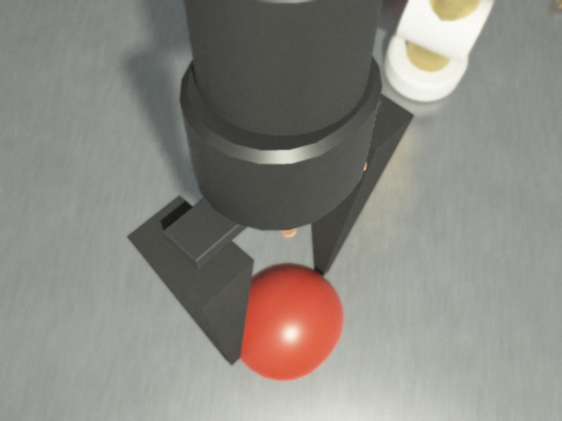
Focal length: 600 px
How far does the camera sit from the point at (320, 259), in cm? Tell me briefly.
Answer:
About 30.1cm from the camera.
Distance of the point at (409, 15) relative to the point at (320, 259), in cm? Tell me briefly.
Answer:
My estimate is 37.8cm.
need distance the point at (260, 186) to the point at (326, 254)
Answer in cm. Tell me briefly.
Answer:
The distance is about 13.8cm.
